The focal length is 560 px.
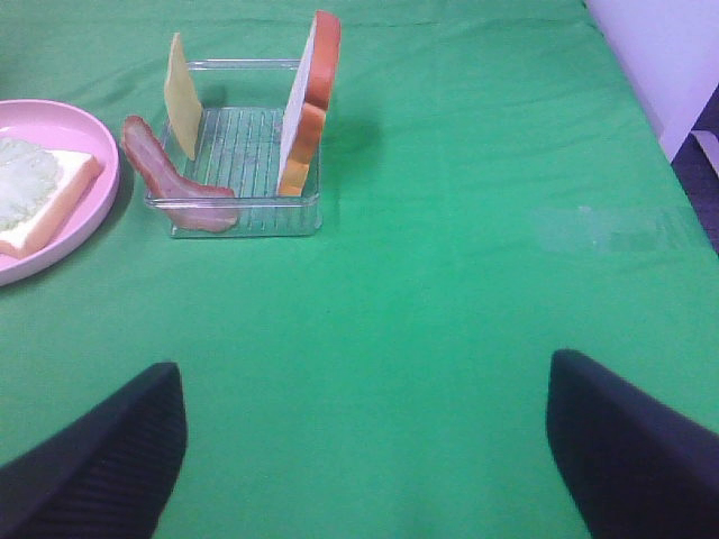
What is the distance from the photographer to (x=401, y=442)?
355 millimetres

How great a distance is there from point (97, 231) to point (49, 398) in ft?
0.471

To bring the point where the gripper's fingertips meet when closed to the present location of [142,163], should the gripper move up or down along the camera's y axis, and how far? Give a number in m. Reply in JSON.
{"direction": "up", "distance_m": 0.096}

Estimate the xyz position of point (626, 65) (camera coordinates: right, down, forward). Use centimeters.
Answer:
(32.5, -22.5, 69.1)

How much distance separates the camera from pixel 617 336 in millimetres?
407

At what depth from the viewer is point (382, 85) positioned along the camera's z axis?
598 mm

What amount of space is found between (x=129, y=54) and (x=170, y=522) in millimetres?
497

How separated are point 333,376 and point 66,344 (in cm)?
18.7

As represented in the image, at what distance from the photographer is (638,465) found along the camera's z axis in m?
0.088

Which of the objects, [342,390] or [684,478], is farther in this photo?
[342,390]

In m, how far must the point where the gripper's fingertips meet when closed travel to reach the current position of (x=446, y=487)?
0.250

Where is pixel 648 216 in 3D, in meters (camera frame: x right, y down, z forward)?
(0.247, -0.029, 0.484)

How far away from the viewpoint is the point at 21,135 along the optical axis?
52.1cm

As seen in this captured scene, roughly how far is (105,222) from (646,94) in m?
0.609

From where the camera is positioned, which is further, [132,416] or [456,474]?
[456,474]

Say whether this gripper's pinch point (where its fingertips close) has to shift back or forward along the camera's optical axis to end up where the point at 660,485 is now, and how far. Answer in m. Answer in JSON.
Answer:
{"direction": "back", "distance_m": 0.039}

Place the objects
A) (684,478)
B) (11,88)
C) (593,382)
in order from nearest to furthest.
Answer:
1. (684,478)
2. (593,382)
3. (11,88)

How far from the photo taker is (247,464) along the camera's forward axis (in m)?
0.345

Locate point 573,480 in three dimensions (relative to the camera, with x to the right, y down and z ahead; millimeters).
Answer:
(42, 45, 110)

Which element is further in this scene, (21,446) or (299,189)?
(299,189)

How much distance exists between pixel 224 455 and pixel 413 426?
12.0 cm

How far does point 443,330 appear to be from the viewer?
1.336 feet

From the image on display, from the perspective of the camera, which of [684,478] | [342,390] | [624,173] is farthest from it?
[624,173]

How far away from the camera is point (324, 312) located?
415mm

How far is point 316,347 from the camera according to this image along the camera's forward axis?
1.302 ft

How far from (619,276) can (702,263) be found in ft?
0.234

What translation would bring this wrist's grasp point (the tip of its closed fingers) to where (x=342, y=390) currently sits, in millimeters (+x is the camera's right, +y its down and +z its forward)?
(-12, 63, 256)
